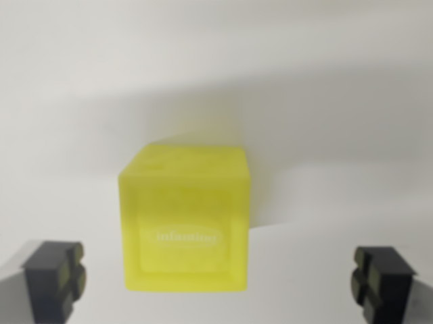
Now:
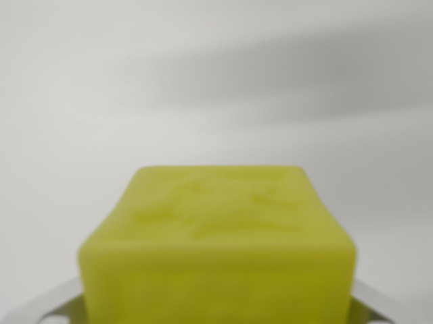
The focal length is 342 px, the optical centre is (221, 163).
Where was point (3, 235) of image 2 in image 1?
out of view
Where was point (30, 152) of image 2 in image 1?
out of view
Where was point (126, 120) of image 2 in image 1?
[27, 183]
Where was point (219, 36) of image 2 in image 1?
[185, 40]
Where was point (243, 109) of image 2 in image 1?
hidden
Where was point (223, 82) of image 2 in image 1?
[193, 121]
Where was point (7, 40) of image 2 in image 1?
out of view
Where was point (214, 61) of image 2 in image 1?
[176, 85]
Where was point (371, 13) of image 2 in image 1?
out of view
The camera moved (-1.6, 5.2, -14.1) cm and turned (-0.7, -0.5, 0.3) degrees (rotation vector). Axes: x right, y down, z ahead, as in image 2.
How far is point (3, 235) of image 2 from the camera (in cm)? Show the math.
Match in image 1: out of view, so can't triangulate
Estimated depth ≈ 37.5 cm
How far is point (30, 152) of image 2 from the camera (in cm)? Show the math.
Match in image 1: out of view, so can't triangulate
Estimated depth ≈ 34.7 cm
